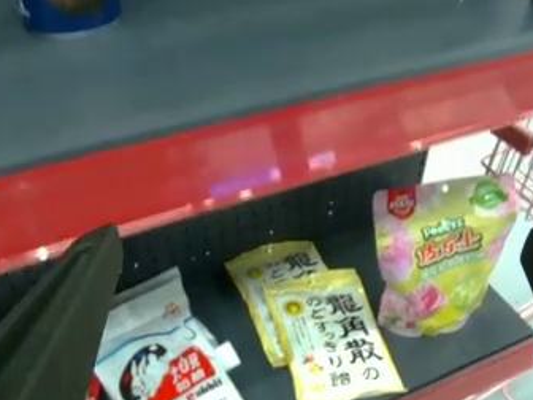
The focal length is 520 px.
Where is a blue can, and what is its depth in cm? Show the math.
Pixel: (67, 2)
Edge pixels: (16, 3), (118, 3)
Size in pixels = 118 − 16 = 102 px
Physical size ≈ 6.3 cm
Depth = focal length × physical size / size in pixels = 520 × 6.3 / 102 = 32.1 cm
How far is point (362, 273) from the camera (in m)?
0.721
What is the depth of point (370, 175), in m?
0.749
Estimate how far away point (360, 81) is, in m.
0.272
